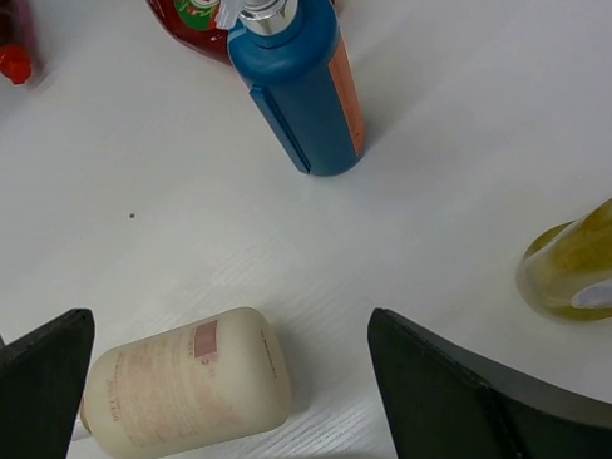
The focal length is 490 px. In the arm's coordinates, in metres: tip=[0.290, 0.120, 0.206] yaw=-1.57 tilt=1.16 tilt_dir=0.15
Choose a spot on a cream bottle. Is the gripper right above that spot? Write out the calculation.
Cream bottle: at (206, 383)
Going straight down, the gripper lands at: (328, 357)
Error right in the picture ≈ -0.057 m
Error up in the picture ≈ -0.016 m
Picture right, in the arm's axes = (cos(yaw), sin(yaw)) = (cos(-1.57), sin(-1.57)) = (0.001, -1.000)
Picture up, in the arm's axes = (-sin(yaw), cos(yaw)) = (1.000, 0.001)
Move = error right · picture right + error up · picture up = -0.057 · (0.001, -1.000) + (-0.016) · (1.000, 0.001) = (-0.016, 0.057) m
Goal = tip + move = (0.290, 0.120) + (-0.016, 0.057) = (0.274, 0.177) m
Distance to move = √((-0.016)² + 0.057²) = 0.059 m
Lined up (within 0.02 m)? 0.059 ≥ 0.02, so no
